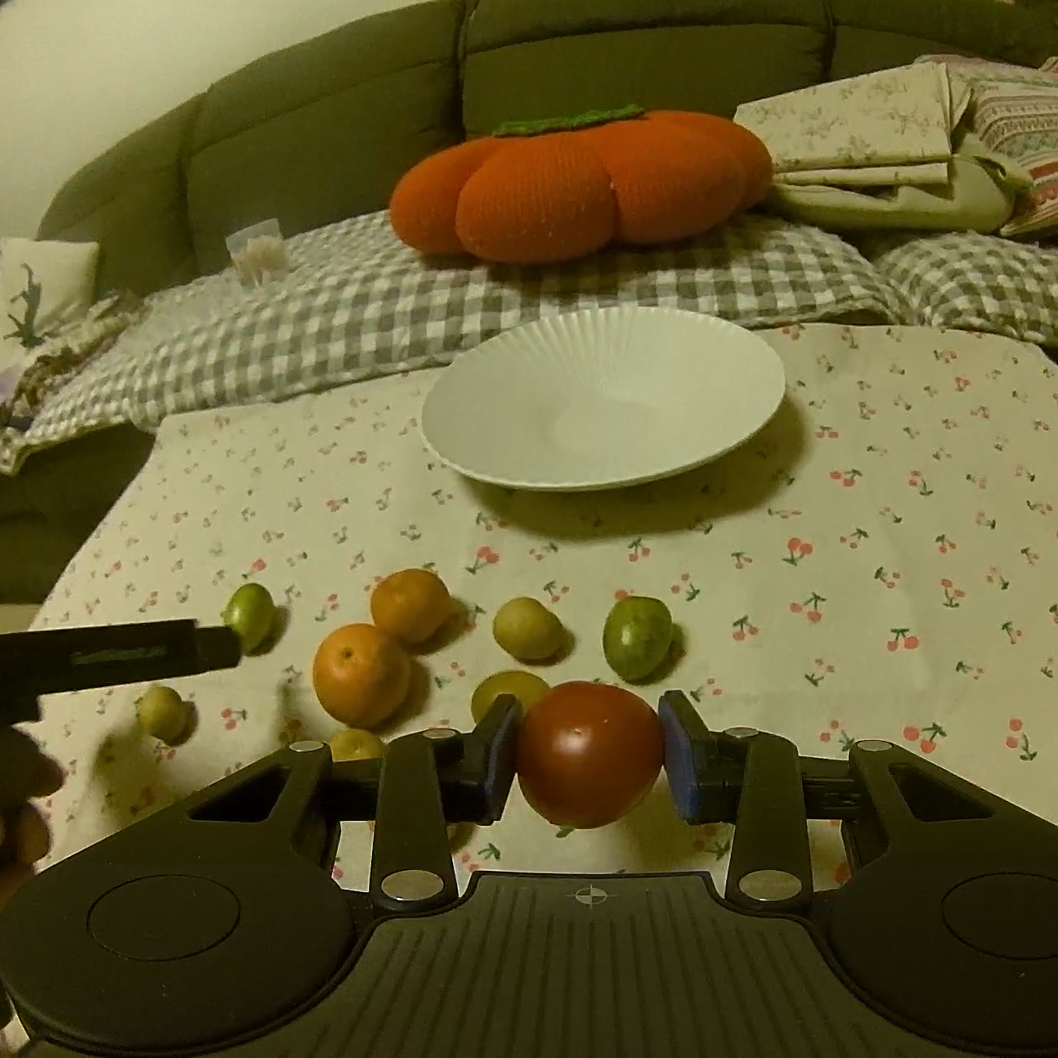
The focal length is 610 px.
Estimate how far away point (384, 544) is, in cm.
31.9
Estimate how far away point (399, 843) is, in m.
0.07
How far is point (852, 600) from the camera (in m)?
0.25
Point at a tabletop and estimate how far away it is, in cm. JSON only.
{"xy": [960, 518], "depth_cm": 27.5}
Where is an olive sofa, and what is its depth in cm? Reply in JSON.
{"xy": [347, 118], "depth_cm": 76.1}
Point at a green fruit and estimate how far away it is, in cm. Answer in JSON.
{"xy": [637, 637], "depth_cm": 23.1}
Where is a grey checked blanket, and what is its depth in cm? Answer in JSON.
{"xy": [396, 306], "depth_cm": 46.6}
